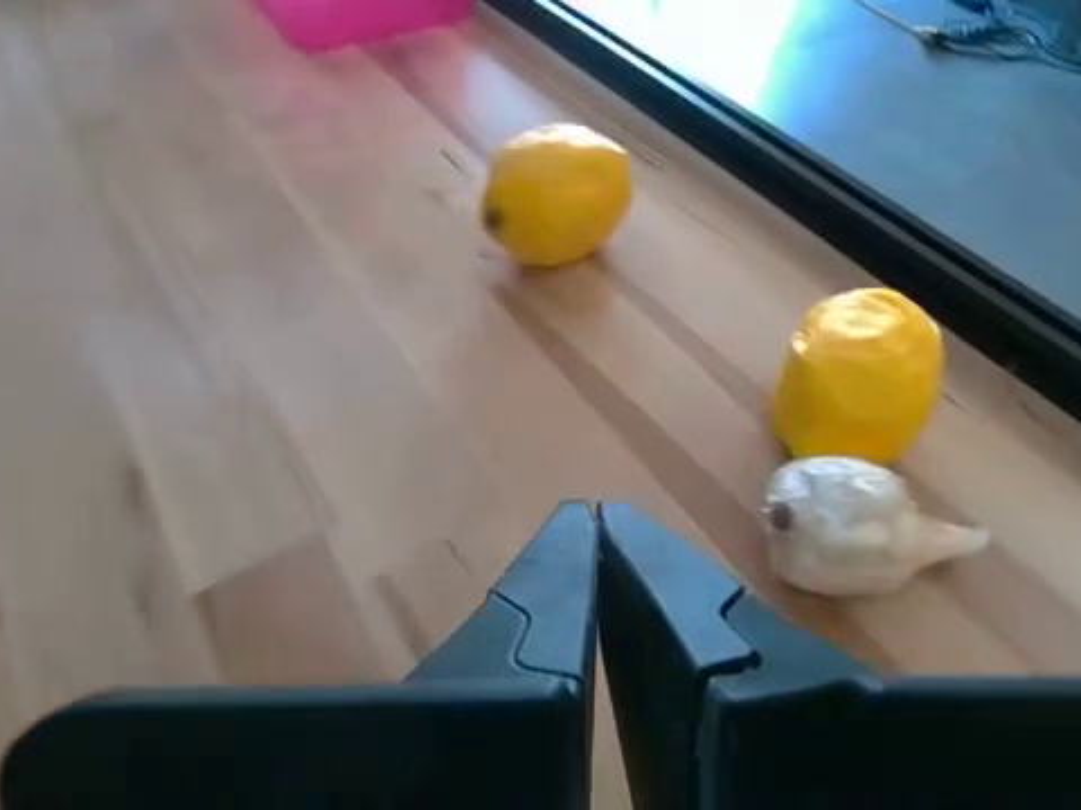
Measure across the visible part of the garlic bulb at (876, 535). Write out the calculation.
True size: about 3.2 cm
Edges: (876, 466), (876, 592)
Size in the image = 592 - 466 = 126 px
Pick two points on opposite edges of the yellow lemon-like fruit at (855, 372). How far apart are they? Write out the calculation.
True size: about 4.3 cm
Edges: (785, 367), (940, 380)
Size in the image = sqrt((940 - 785)^2 + (380 - 367)^2) = 156 px
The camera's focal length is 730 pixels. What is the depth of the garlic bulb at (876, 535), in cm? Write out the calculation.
Distance = focal length * true size / size in the image = 730 * 3.2 / 126 = 18.5 cm
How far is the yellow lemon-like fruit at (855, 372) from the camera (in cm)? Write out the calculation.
Distance = focal length * true size / size in the image = 730 * 4.3 / 156 = 20.1 cm
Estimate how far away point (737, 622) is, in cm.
6.8
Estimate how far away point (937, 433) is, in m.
0.246
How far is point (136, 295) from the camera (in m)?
0.274
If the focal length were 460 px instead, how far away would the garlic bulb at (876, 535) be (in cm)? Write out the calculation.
Distance = focal length * true size / size in the image = 460 * 3.2 / 126 = 11.7 cm
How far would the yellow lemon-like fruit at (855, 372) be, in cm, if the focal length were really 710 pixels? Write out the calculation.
Distance = focal length * true size / size in the image = 710 * 4.3 / 156 = 19.6 cm
